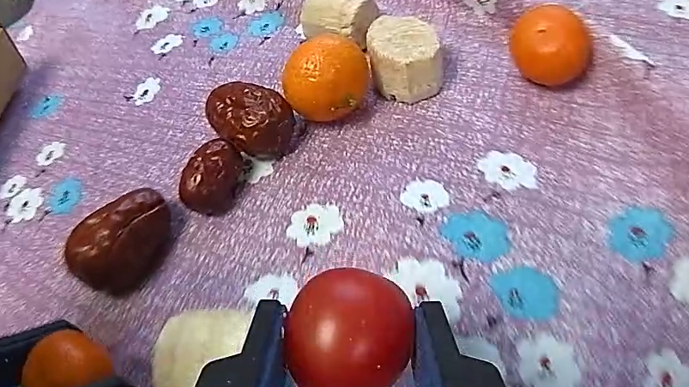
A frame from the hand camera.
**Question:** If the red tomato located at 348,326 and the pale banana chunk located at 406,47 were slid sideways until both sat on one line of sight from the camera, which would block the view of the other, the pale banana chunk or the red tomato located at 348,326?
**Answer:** the red tomato

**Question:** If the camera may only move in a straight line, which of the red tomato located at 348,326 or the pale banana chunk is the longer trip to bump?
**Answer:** the pale banana chunk

